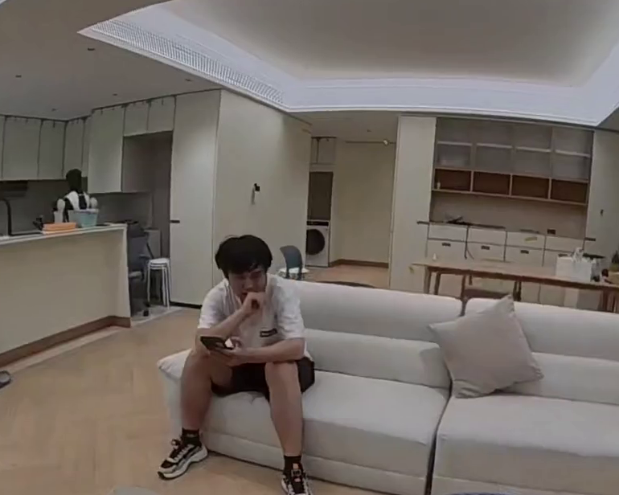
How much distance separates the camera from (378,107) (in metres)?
5.285

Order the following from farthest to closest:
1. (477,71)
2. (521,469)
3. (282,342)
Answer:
1. (477,71)
2. (282,342)
3. (521,469)

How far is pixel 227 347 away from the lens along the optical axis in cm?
174.3

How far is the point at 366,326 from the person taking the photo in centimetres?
229.6

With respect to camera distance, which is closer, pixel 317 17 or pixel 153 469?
pixel 153 469

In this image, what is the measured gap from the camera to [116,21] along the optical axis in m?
3.024

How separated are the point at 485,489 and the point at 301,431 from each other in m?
0.782

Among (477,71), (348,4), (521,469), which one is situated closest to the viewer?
(521,469)

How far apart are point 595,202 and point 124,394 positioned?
5.066 metres

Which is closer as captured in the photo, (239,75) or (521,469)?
(521,469)

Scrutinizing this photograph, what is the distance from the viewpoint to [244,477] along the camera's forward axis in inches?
73.18

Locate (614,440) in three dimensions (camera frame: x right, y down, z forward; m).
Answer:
(1.146, 0.725, 1.353)

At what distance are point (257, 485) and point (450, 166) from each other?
448.1cm

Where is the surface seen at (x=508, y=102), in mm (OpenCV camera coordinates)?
(2105, -1682, 4604)

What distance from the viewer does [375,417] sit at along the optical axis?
178.5 centimetres

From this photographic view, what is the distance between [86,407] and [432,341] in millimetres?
2105

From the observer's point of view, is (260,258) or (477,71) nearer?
(260,258)

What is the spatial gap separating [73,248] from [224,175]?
1844 mm

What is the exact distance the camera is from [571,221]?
467.9cm

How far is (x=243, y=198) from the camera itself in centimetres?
540.2

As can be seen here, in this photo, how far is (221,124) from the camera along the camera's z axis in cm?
482.9

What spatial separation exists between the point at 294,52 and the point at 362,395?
3.542 meters

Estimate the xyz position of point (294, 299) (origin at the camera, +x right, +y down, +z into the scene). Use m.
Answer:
(-0.067, 0.224, 2.002)
